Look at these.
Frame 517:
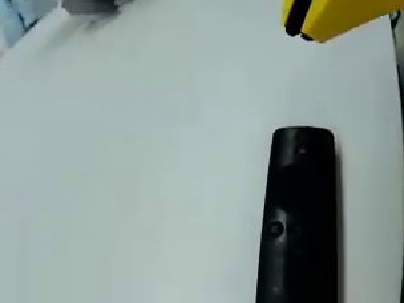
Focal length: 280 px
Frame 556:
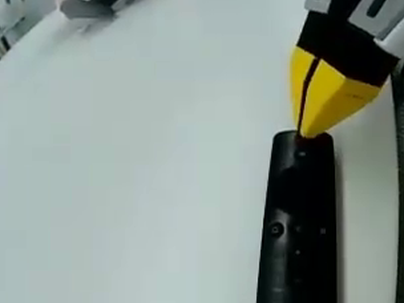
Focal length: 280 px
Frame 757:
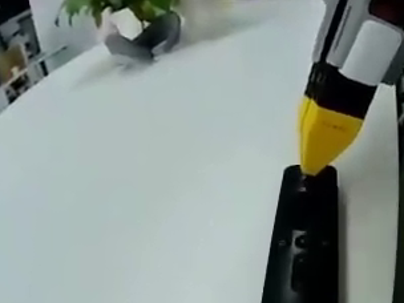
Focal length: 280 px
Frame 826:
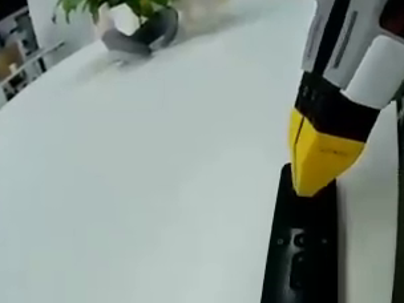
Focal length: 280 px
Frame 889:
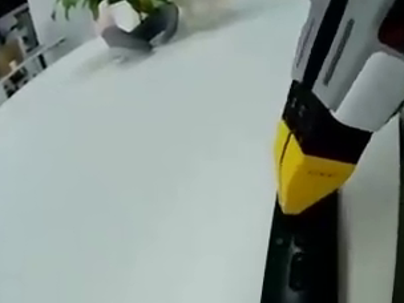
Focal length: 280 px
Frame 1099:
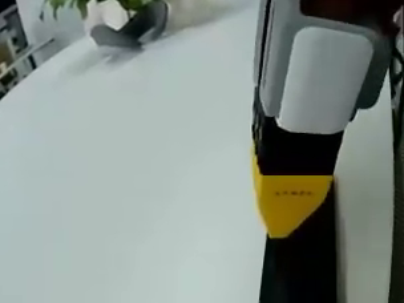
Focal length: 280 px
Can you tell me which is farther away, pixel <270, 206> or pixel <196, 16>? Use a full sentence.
Of pixel <270, 206> and pixel <196, 16>, the more distant from the viewpoint is pixel <196, 16>.

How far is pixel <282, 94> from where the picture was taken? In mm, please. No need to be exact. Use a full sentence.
Seen from the camera, pixel <282, 94> lies at a depth of 64 mm.

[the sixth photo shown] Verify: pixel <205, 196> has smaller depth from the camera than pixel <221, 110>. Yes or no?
Yes.

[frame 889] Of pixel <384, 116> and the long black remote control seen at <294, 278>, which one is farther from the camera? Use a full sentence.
For the long black remote control seen at <294, 278> versus pixel <384, 116>, the deeper object is the long black remote control seen at <294, 278>.

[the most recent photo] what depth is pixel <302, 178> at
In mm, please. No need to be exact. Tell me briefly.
The camera sees pixel <302, 178> at a depth of 89 mm.

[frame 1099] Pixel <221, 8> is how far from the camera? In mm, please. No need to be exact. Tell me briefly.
The camera is separated from pixel <221, 8> by 710 mm.

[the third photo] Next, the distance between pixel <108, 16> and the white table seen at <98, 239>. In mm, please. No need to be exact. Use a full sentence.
The Euclidean distance from pixel <108, 16> to the white table seen at <98, 239> measures 616 mm.

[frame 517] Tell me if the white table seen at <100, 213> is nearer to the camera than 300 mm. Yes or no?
Yes.

